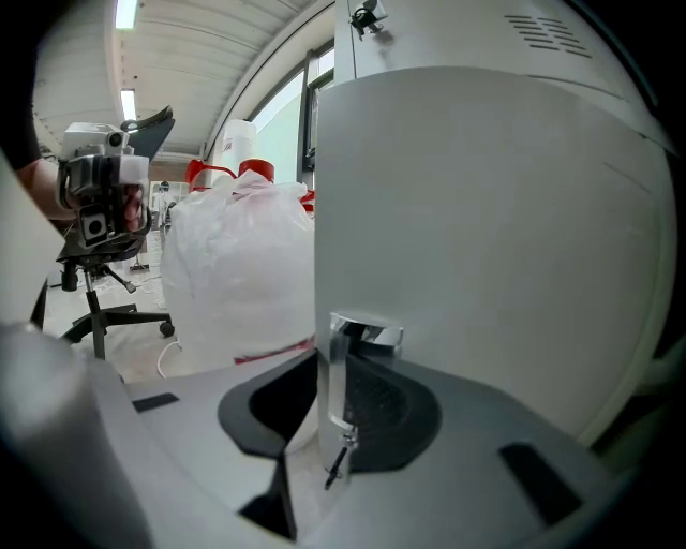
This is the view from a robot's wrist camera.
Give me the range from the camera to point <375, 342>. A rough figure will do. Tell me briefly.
Somewhere near 9 cm.
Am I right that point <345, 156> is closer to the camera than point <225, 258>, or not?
Yes.
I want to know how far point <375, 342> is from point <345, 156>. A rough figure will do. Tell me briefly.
My estimate is 12 cm.
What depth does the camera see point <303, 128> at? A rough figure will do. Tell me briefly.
109 cm, roughly.
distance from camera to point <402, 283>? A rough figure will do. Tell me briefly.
It's 9 cm away.
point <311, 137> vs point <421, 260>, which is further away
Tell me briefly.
My answer is point <311, 137>.
